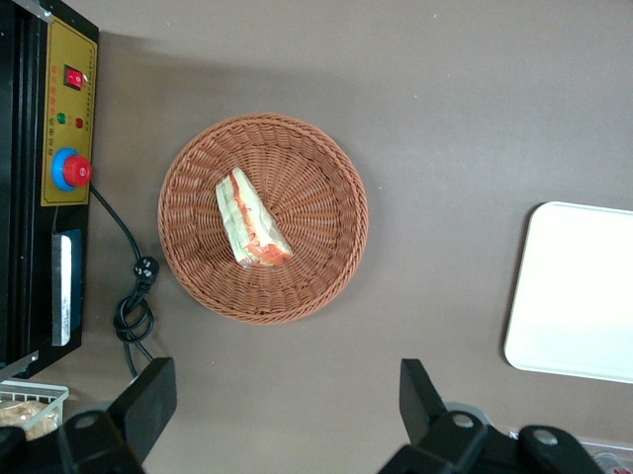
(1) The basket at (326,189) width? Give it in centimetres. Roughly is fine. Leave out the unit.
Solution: 29
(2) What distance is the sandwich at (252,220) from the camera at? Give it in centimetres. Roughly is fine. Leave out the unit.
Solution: 48
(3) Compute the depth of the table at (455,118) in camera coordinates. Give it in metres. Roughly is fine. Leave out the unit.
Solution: 0.56
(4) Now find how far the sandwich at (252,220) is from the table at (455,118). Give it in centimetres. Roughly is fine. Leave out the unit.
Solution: 33
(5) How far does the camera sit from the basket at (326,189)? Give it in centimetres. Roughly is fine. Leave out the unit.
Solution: 57
